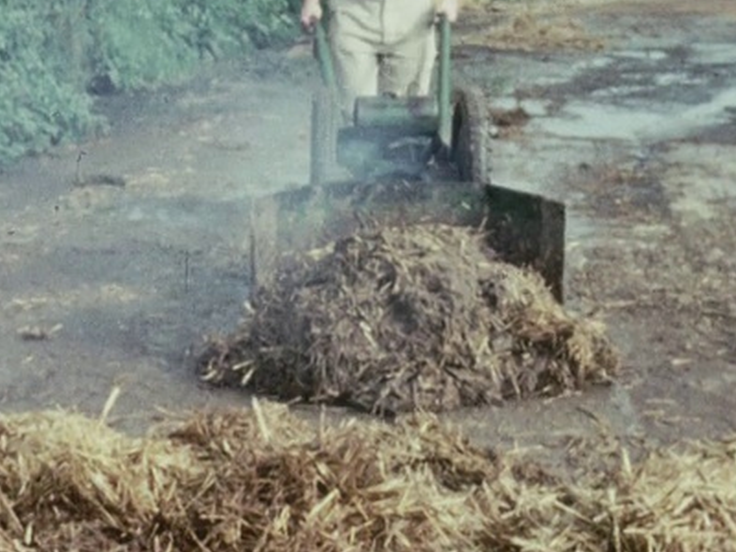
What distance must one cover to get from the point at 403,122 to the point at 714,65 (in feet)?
28.4

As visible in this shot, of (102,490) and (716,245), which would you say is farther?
(716,245)

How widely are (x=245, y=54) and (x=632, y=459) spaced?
10.8 metres

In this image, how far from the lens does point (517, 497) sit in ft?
15.0

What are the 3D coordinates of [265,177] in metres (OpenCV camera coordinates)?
(-0.60, -0.58, 10.61)

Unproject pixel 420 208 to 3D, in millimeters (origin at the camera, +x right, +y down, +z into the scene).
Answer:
(207, -264, 7053)

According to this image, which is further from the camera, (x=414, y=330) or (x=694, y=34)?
(x=694, y=34)

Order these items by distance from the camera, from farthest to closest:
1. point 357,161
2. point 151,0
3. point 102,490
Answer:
point 151,0 > point 357,161 > point 102,490

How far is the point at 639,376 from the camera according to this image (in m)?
6.78

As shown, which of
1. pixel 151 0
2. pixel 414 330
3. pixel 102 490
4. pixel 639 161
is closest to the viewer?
pixel 102 490

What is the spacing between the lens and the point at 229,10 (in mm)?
16063

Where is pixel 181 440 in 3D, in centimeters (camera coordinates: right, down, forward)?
(-54, 47, 514)

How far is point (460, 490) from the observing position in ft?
16.5

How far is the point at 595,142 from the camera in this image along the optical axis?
11828mm

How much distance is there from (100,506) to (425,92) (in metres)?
4.23

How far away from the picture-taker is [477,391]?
6.44m

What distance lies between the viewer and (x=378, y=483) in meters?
4.69

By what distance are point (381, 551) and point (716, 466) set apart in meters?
0.86

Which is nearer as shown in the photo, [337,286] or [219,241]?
[337,286]

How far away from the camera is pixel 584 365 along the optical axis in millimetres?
6607

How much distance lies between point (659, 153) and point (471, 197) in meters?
4.50

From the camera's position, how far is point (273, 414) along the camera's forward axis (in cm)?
527

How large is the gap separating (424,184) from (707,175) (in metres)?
3.91
